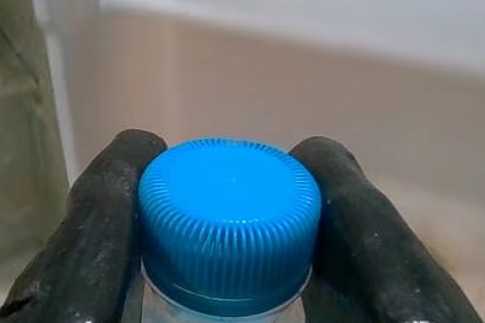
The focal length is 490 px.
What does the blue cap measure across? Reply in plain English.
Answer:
The blue cap is approximately 1.0 inches in width.
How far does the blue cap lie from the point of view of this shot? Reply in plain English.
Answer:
Relative to the camera, the blue cap sits at a depth of 2.9 inches.
